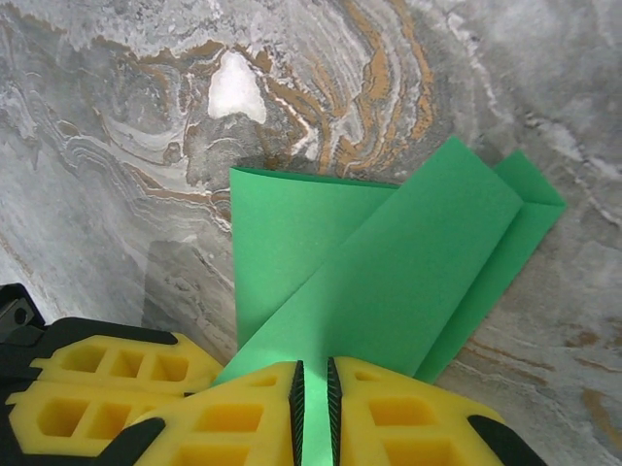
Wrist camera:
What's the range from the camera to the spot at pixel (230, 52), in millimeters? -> 100 mm from the camera.
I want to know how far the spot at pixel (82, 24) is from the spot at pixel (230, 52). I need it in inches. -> About 2.9 in.
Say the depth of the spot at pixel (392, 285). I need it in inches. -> Around 3.2 in.
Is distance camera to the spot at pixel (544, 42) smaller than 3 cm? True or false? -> false
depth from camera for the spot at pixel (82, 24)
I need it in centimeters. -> I'd estimate 13.3 cm.
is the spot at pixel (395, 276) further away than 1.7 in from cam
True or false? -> true
